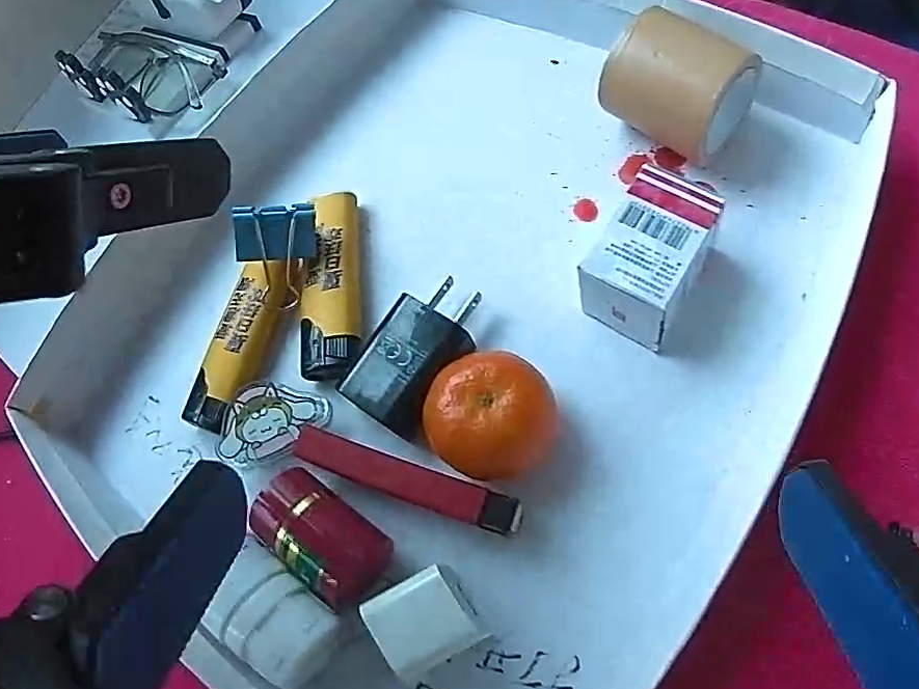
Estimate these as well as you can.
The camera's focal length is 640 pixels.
Turn the image a quarter turn anticlockwise: which of the black charger at [405, 360] or the white cube at [423, 619] is then nearer the right-hand edge? Answer: the white cube
From the camera's view, which side of the tangerine at [490, 414] faces away from the tape roll at [675, 80], left or right, so a sideways reach there won't hit the tape roll at [675, 80]? Answer: left
If this image were shown on a transparent display and viewed from its front, is the tape roll at [675, 80] to the left or right of the red stick at [405, 479]? Answer: right
Would the white tray at [727, 407] be on the right or left hand side of a person facing the camera head-on? Answer: left
Reading the picture as a north-up map, is the white cube at [423, 619] further south than the tangerine at [490, 414]? Answer: yes
